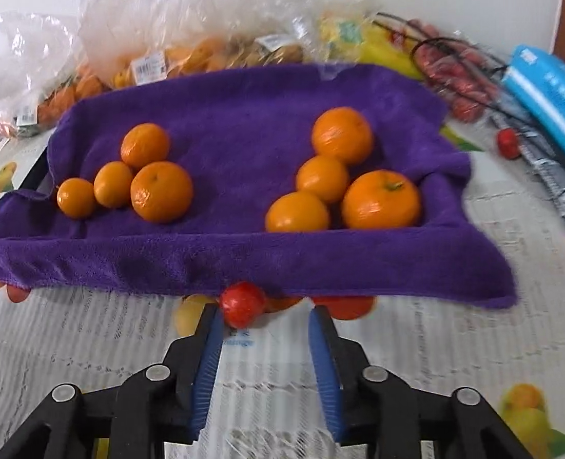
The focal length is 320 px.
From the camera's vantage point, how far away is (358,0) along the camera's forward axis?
0.223 metres

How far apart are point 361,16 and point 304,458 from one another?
0.365 m

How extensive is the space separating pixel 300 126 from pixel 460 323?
0.197 m

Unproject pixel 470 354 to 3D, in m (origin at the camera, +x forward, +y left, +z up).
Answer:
(0.140, -0.103, -0.066)

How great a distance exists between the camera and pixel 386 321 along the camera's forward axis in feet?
0.516

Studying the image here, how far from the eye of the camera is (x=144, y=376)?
7.1cm

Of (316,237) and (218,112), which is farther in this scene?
(218,112)

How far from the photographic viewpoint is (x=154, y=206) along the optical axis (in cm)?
18.6

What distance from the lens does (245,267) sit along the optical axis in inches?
6.20

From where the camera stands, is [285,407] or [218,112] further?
[218,112]

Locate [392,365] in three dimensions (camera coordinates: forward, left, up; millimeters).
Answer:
(143, -56, -68)

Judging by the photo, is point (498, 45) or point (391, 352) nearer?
point (391, 352)

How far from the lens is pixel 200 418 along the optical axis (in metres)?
0.068

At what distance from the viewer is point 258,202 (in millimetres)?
209

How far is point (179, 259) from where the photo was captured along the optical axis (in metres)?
0.155

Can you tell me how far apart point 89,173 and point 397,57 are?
1.102ft

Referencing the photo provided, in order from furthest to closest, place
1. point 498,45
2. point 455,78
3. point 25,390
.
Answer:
point 498,45
point 455,78
point 25,390

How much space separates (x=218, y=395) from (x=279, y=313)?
0.179ft

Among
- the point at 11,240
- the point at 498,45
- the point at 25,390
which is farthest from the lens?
the point at 498,45

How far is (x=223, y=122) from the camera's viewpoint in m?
0.275

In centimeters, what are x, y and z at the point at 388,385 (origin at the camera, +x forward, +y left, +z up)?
(7.2, -2.8, -4.0)

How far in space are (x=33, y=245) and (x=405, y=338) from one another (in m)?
0.233

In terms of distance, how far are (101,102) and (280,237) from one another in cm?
27.4
